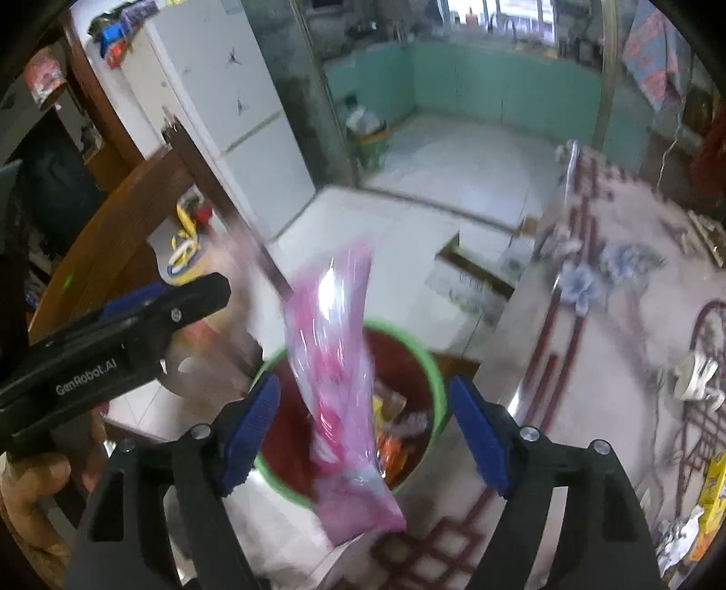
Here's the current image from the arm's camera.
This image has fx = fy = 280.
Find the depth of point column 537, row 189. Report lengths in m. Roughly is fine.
about 1.36 m
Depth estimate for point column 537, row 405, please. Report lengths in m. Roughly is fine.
about 0.19 m
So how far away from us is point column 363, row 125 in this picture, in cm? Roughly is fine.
about 149 cm
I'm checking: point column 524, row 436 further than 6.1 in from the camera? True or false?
false
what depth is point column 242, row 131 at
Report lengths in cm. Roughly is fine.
about 105 cm
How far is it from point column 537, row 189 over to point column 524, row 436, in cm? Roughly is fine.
about 181 cm
